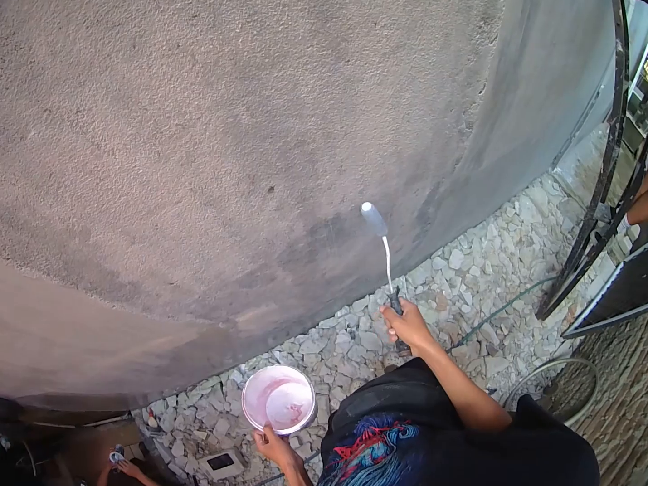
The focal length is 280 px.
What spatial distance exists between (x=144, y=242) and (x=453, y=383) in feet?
1.845

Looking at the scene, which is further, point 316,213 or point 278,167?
point 316,213

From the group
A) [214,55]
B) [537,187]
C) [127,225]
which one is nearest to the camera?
[214,55]

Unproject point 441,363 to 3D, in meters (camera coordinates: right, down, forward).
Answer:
(0.202, 0.206, 0.418)

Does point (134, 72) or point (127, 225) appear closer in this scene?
point (134, 72)

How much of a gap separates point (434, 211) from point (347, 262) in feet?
1.284

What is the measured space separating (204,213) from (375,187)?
0.389 m

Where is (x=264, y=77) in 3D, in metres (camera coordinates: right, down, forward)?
(-0.071, -0.200, 0.291)

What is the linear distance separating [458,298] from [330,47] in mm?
1566

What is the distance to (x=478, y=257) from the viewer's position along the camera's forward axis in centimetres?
157.2

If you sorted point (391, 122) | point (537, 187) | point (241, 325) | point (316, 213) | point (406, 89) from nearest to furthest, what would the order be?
point (406, 89) → point (391, 122) → point (316, 213) → point (241, 325) → point (537, 187)

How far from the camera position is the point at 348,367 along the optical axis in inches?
55.26

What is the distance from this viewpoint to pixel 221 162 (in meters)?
0.366

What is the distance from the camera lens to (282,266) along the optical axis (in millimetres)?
725

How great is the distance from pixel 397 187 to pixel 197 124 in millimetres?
522

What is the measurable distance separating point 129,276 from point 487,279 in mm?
1777

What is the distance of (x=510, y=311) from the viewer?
1416 millimetres

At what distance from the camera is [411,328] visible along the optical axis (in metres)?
0.466

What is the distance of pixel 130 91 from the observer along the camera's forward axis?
0.686 feet

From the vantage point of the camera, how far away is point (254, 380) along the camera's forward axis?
1.940 ft

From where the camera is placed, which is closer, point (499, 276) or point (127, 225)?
point (127, 225)

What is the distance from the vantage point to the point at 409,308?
0.507m

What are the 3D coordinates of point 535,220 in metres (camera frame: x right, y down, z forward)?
(1.555, -0.176, 1.625)
